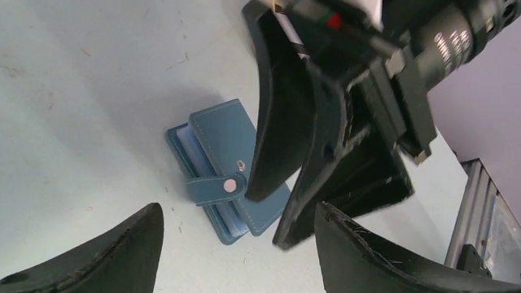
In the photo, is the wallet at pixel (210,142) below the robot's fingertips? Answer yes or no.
No.

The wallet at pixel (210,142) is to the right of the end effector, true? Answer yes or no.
No

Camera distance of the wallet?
The wallet lies at roughly 266 mm from the camera.

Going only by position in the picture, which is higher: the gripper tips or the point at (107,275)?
The gripper tips are higher in the picture.

